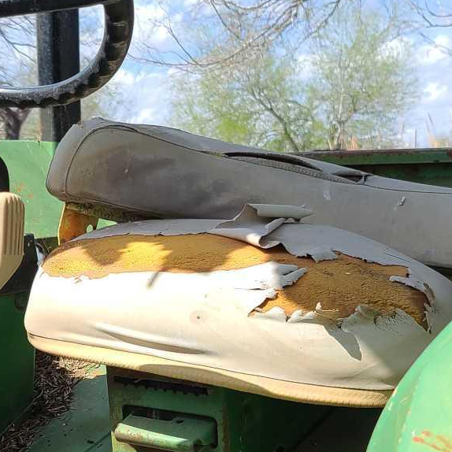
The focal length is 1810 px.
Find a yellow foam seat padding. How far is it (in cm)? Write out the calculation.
Position in the image: (242, 304)
Edge pixels: (31, 291), (447, 320)
Apparent size = sqrt((447 - 31)^2 + (320 - 291)^2) = 417 px
Real size: about 38.1 cm
Depth = focal length * real size / apparent size = 1810 * 38.1 / 417 = 165.4 cm
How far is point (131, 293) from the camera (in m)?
1.715
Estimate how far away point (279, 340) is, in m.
1.616
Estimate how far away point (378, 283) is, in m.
1.609
